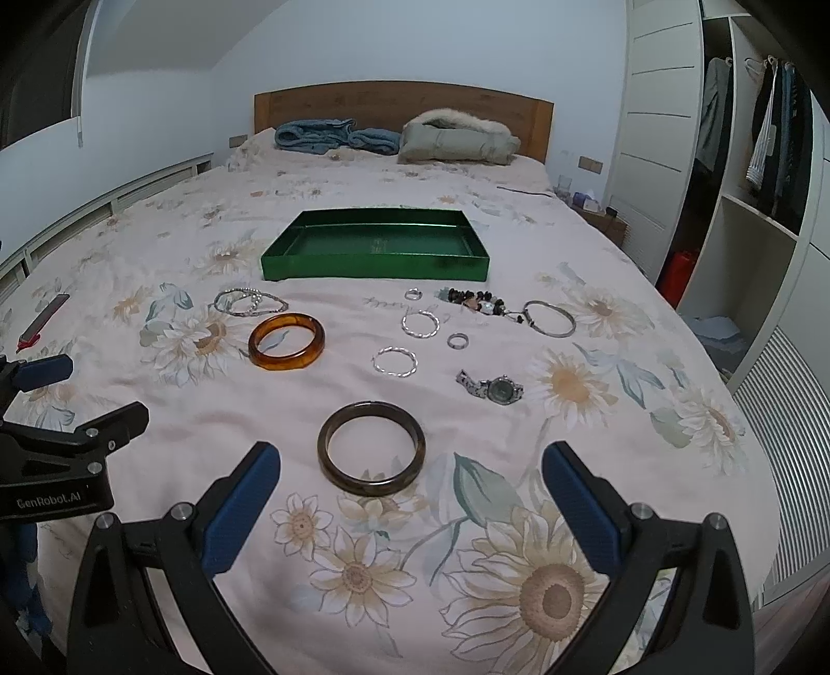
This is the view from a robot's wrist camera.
[request] Planning a pinch grasp: is the jewelry seen at (367,408) narrower than the 5.1 in finger gap?
[reply] yes
[request] distance camera the jewelry seen at (367,408)
In inches, please. Use a full sentence.
[reply] The jewelry seen at (367,408) has a depth from the camera of 9.3 in.
[request] In terms of distance to the camera, which is greater: the wristwatch seen at (499,390) or the green tray seen at (327,242)? Use a full sentence.
[reply] Of the wristwatch seen at (499,390) and the green tray seen at (327,242), the one farther from the camera is the green tray.
